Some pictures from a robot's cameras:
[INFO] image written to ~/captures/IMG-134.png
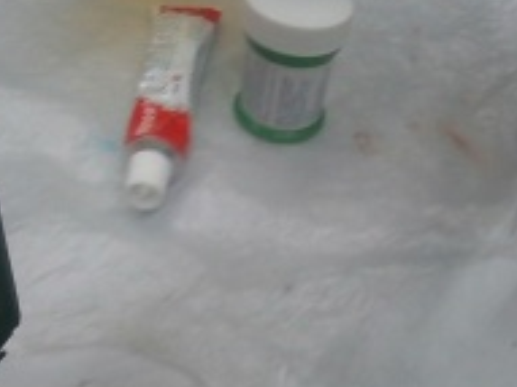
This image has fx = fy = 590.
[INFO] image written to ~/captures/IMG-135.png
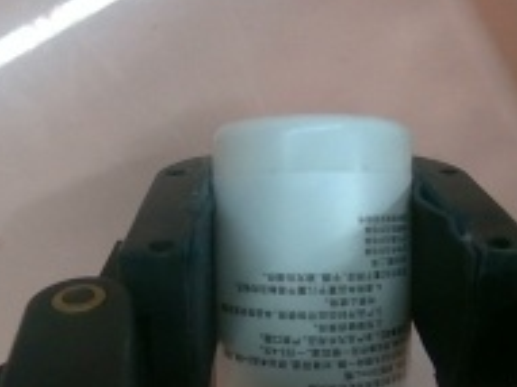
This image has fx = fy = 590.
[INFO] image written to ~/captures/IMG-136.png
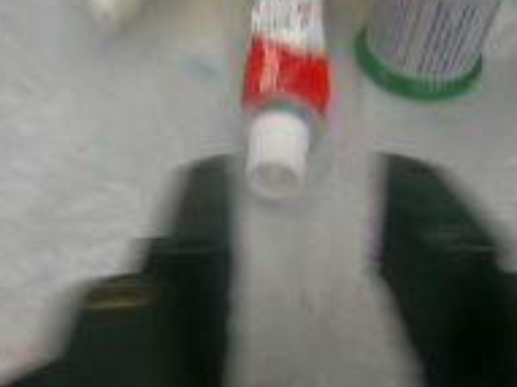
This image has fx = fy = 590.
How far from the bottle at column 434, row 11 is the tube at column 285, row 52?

45 mm

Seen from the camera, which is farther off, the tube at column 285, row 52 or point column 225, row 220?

the tube at column 285, row 52

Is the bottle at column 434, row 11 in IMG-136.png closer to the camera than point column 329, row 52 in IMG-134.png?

yes

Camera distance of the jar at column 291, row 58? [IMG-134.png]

217 mm

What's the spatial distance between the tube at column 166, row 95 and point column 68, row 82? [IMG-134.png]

48 mm

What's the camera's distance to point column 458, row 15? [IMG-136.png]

173 mm

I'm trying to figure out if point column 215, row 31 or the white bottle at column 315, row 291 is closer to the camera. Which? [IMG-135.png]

the white bottle at column 315, row 291

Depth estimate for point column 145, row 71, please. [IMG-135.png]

108 mm

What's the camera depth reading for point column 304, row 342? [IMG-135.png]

78 mm

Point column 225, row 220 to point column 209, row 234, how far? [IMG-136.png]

6 mm

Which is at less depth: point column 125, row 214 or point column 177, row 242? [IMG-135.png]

point column 177, row 242

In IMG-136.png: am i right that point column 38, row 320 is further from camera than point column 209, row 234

yes

